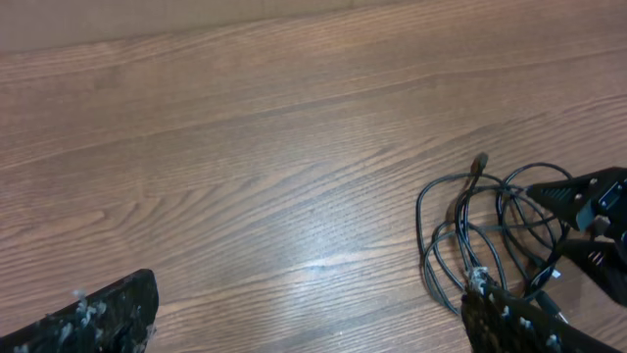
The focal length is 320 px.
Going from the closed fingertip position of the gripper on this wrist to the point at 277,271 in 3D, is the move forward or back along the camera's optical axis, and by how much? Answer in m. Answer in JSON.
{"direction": "forward", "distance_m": 0.278}

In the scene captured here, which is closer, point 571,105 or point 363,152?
point 363,152

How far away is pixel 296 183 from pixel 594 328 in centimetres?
40.5

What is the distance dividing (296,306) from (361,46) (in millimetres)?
394

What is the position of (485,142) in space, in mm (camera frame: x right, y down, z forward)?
(249, -50, 462)

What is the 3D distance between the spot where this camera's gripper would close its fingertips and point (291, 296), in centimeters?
29.0

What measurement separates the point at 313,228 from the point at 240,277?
0.336ft

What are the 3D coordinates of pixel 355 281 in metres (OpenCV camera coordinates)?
(0.048, 0.124, 0.377)

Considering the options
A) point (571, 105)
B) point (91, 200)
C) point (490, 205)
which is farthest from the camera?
point (571, 105)

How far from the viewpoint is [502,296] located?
7.7cm

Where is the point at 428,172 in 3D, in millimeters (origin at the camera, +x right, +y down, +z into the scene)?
(156, -7, 437)

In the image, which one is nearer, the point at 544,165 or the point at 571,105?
the point at 544,165

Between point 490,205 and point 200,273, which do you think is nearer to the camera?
point 200,273

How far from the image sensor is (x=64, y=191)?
0.382m

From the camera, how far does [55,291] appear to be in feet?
1.128

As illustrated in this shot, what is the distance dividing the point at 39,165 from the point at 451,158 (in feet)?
1.759

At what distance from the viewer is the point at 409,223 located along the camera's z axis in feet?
1.340

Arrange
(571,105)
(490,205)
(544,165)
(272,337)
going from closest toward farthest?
(272,337) → (490,205) → (544,165) → (571,105)

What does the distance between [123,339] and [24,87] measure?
20.12 inches

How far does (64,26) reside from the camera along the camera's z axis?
16.79 inches

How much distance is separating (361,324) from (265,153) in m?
0.239

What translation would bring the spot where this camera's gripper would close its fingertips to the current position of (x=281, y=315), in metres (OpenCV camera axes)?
(-0.036, 0.122, 0.262)

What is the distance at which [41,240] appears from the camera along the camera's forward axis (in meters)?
0.360

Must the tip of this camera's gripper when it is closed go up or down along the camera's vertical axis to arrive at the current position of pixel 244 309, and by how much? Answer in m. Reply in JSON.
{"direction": "down", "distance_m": 0.114}

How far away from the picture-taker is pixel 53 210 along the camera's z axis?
1.224 ft

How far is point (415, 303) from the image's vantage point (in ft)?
1.230

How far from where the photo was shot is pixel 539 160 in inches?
18.09
